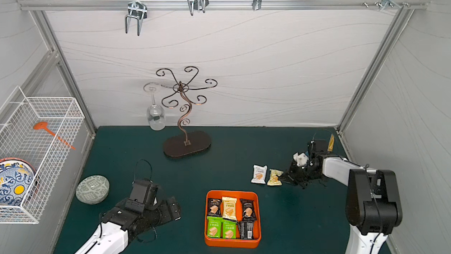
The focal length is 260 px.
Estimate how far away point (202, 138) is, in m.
1.161
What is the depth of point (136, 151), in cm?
115.1
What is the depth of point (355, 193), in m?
0.576
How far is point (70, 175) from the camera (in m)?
1.094
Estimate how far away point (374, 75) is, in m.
1.034
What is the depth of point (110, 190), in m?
0.997
